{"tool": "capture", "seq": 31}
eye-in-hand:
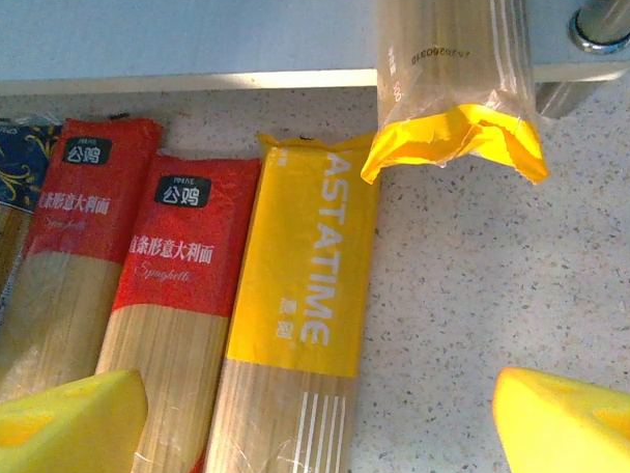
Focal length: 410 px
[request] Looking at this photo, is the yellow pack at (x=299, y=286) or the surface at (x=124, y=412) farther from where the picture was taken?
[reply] From the camera's viewpoint, the farther of the yellow pack at (x=299, y=286) and the surface at (x=124, y=412) is the yellow pack at (x=299, y=286).
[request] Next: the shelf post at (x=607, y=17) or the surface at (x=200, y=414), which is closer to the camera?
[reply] Between the shelf post at (x=607, y=17) and the surface at (x=200, y=414), the one closer to the camera is the shelf post at (x=607, y=17).
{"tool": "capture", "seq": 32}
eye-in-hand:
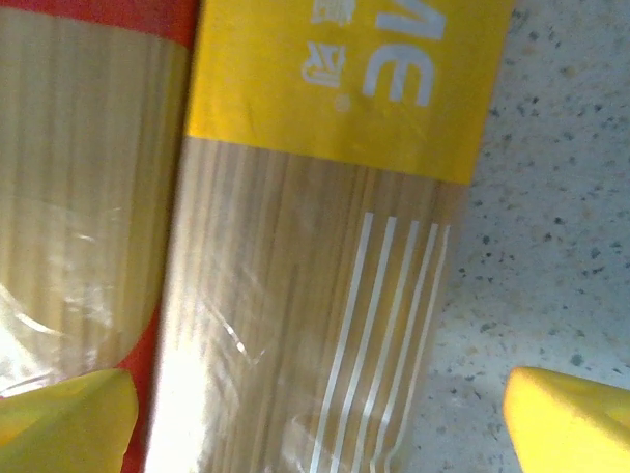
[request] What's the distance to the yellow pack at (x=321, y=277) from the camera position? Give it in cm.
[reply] The distance from the camera to the yellow pack at (x=321, y=277) comes out to 10.1 centimeters.
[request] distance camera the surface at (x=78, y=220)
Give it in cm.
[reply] The surface at (x=78, y=220) is at a depth of 11.2 centimeters.
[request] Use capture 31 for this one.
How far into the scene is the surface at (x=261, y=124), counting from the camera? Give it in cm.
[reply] Looking through the camera, the surface at (x=261, y=124) is about 30.0 centimeters away.
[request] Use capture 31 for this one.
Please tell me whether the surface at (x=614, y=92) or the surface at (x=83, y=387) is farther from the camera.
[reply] Measured from the camera, the farther of the surface at (x=614, y=92) and the surface at (x=83, y=387) is the surface at (x=614, y=92).
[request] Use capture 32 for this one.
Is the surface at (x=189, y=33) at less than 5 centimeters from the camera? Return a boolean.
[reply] False
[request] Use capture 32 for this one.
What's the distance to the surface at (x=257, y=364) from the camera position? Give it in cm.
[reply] As far as I can tell, the surface at (x=257, y=364) is 10.8 centimeters from the camera.
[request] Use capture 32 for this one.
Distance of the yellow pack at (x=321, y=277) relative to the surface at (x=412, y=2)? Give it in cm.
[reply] Measured point to point, the surface at (x=412, y=2) and the yellow pack at (x=321, y=277) are 6.5 centimeters apart.
